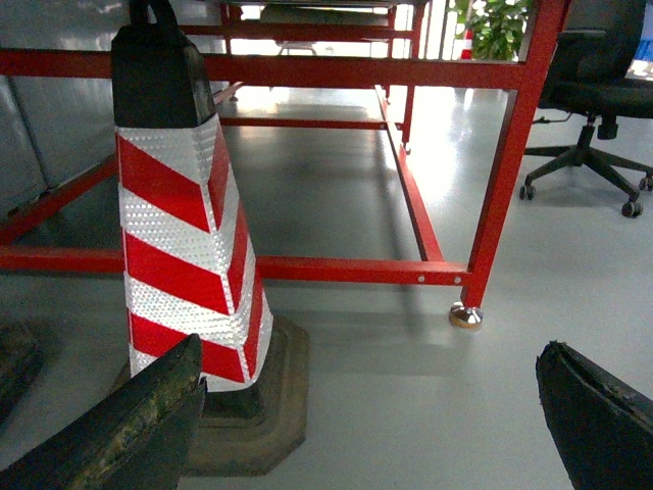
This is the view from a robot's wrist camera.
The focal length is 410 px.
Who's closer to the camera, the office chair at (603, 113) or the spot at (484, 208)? the spot at (484, 208)
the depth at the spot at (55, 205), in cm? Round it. 118 cm
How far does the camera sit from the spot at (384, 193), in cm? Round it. 160 cm
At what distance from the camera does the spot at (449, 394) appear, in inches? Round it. 31 in
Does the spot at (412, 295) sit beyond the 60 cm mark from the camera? yep
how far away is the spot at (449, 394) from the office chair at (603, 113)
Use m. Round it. 1.30 m
